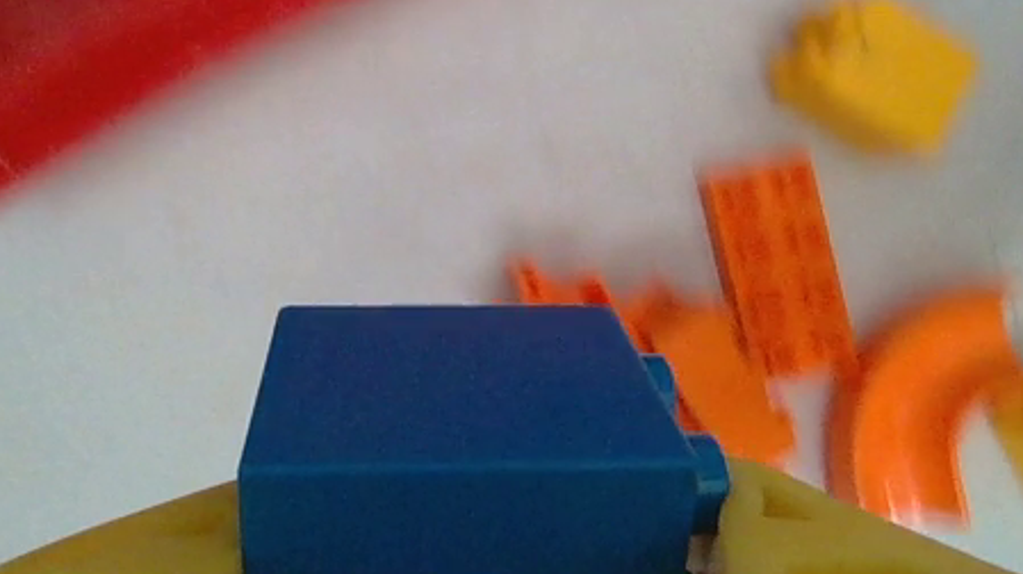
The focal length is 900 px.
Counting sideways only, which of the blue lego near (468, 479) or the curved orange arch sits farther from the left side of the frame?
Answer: The curved orange arch.
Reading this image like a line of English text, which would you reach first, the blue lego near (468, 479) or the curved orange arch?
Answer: The blue lego.
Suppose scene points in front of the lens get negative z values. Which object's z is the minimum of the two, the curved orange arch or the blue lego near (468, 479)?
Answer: The curved orange arch.
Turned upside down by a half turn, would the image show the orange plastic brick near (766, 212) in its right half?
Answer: No.
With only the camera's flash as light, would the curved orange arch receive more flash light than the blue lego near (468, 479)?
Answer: No.
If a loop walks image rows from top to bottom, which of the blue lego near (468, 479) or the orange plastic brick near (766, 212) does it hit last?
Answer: The blue lego.
